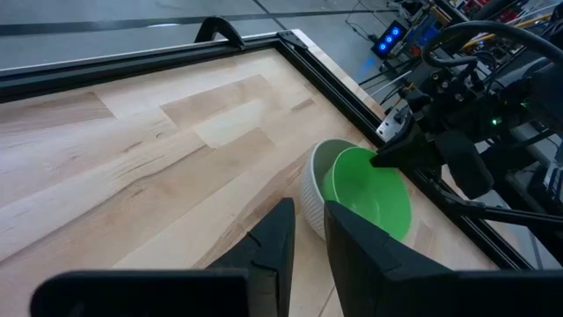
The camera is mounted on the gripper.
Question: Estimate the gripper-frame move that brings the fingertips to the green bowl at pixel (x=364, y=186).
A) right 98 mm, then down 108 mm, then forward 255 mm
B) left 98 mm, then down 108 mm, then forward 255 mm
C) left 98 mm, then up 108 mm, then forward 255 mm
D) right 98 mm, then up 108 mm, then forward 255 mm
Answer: A) right 98 mm, then down 108 mm, then forward 255 mm

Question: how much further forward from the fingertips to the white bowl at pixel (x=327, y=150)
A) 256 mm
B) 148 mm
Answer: A) 256 mm

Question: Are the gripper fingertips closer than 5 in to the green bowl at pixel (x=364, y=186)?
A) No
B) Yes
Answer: A) No

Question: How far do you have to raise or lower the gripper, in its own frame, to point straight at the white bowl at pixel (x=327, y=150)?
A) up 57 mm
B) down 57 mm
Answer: B) down 57 mm

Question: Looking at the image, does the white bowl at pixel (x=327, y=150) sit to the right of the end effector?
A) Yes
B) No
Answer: A) Yes

